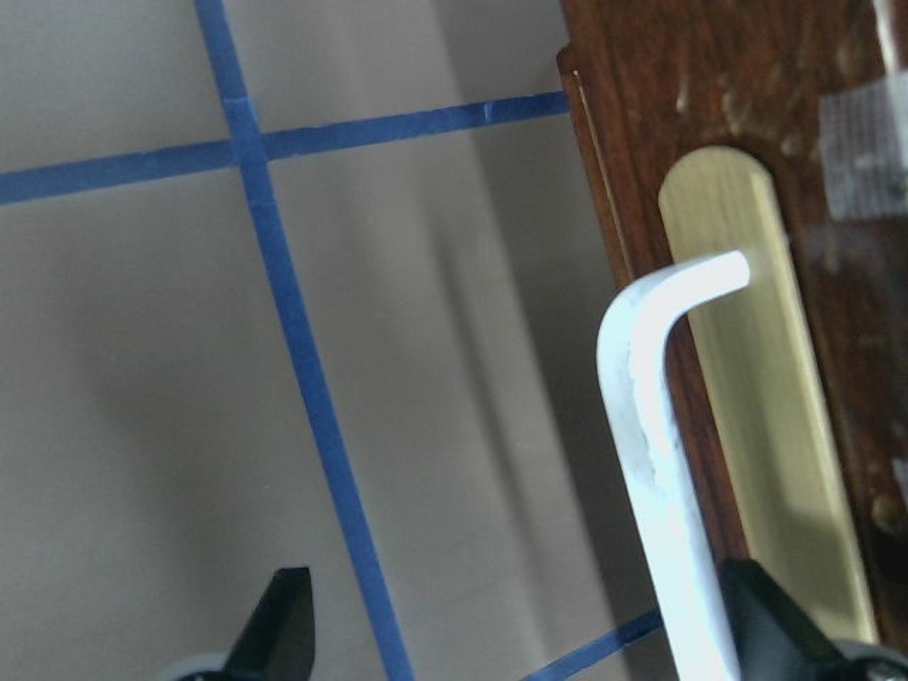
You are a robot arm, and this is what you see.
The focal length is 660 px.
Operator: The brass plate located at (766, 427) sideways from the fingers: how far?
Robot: right: 6.2 cm
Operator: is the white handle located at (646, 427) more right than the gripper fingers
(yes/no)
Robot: yes
